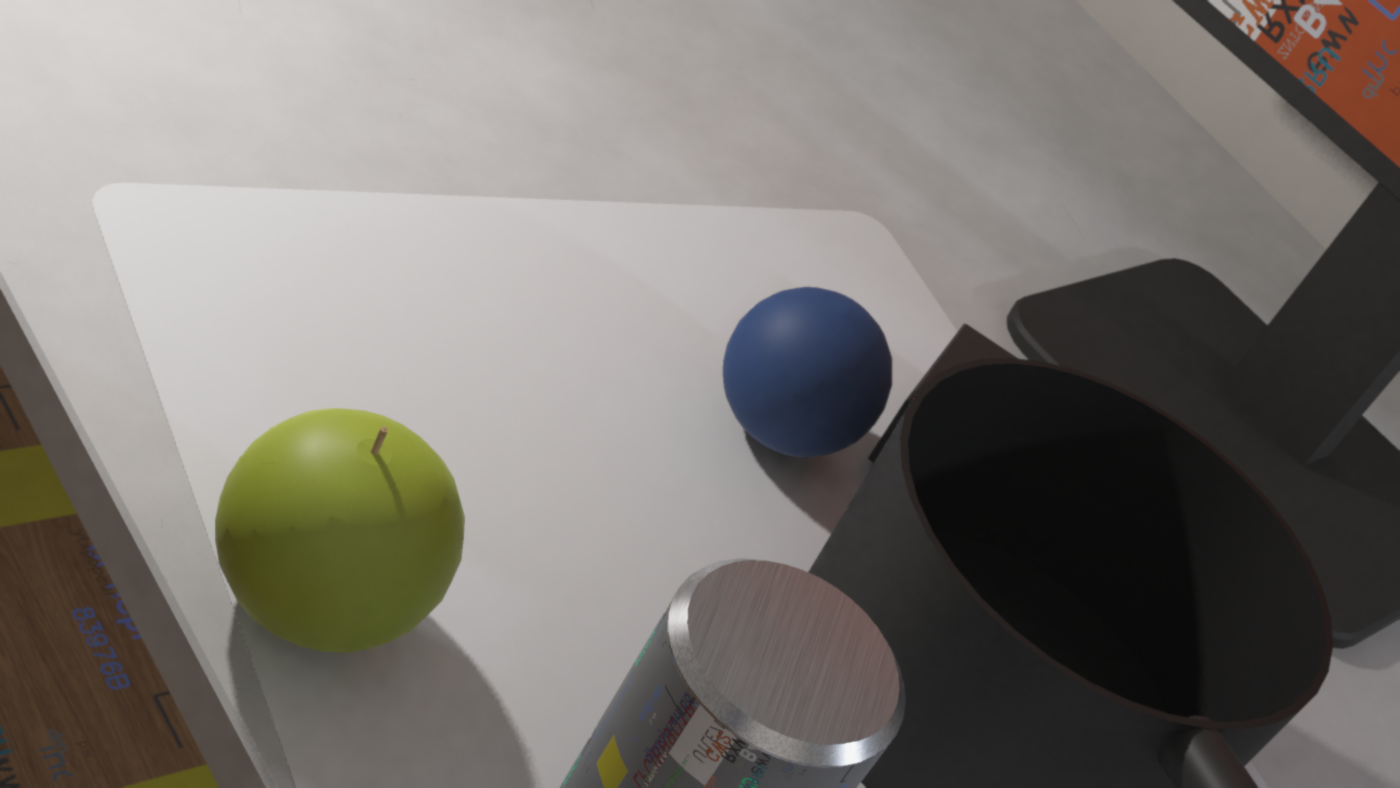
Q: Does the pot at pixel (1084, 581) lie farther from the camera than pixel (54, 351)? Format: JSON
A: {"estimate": true}
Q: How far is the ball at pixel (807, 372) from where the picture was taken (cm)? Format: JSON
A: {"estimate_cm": 77.0}
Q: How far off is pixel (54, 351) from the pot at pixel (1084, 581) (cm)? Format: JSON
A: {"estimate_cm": 40.5}
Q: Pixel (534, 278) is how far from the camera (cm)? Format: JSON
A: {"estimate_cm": 83.4}
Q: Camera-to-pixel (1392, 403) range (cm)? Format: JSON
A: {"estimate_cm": 105.1}
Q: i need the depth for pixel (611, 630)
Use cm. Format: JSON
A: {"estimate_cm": 70.6}
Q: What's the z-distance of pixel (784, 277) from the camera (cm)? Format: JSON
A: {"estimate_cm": 90.8}
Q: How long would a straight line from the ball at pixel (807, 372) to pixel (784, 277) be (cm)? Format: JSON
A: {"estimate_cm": 14.5}
